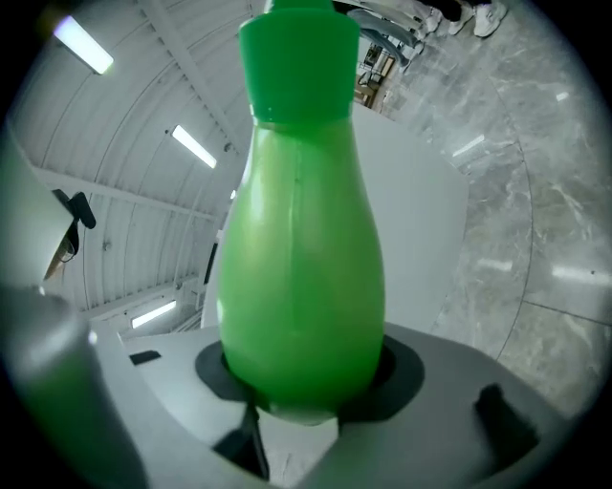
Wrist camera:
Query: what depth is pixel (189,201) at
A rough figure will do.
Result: It's roughly 101 inches from the lens.
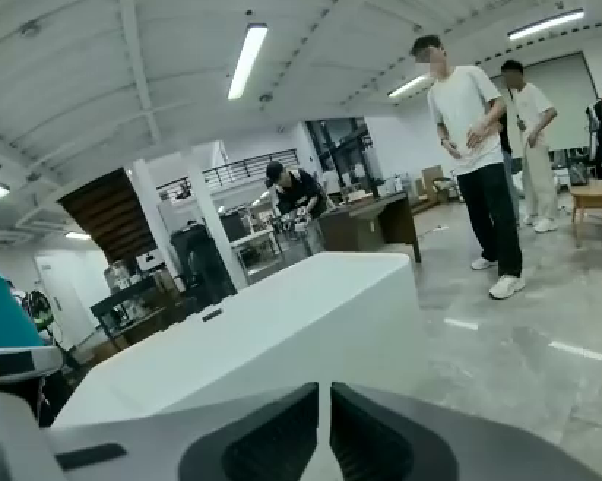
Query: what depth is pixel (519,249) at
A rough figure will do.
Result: It's roughly 43 inches from the lens.
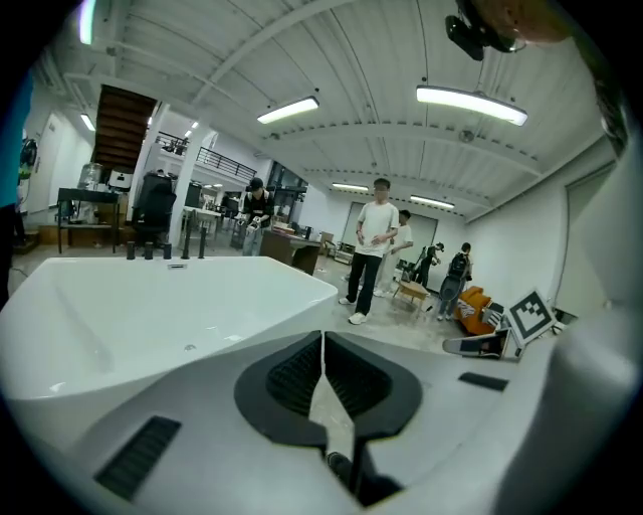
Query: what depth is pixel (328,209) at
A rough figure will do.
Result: It's roughly 210 inches from the lens.
